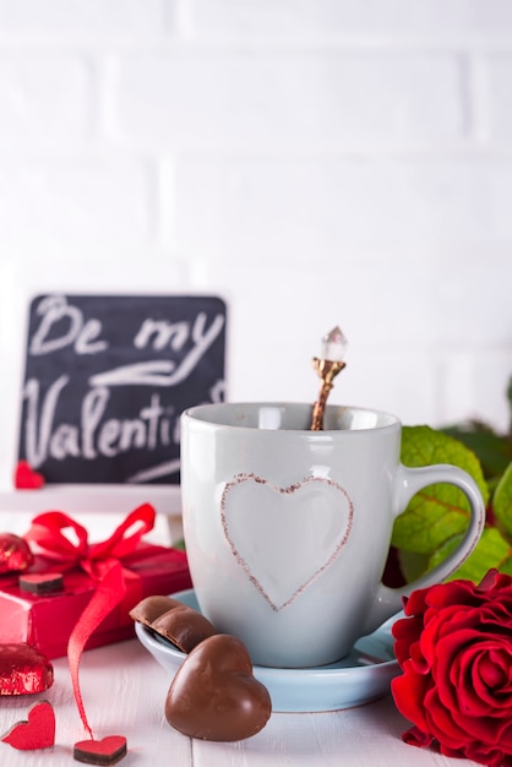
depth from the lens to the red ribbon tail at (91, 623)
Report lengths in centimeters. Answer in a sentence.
The camera is separated from the red ribbon tail at (91, 623) by 58.3cm.

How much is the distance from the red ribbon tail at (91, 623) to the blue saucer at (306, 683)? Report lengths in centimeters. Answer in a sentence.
The direct distance between the red ribbon tail at (91, 623) and the blue saucer at (306, 683) works out to 10.2cm.

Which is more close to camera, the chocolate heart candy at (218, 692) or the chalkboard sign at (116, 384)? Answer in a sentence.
Looking at the chocolate heart candy at (218, 692) and the chalkboard sign at (116, 384), the camera sits closer to the chocolate heart candy.

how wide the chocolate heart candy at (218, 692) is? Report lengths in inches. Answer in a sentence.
In reality, the chocolate heart candy at (218, 692) is 1.5in wide.

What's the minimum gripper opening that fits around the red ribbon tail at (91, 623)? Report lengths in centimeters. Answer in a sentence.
The red ribbon tail at (91, 623) is approximately 0.9cm in width.

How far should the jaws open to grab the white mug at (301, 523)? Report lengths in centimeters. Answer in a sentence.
The width across the white mug at (301, 523) works out to 10.2cm.

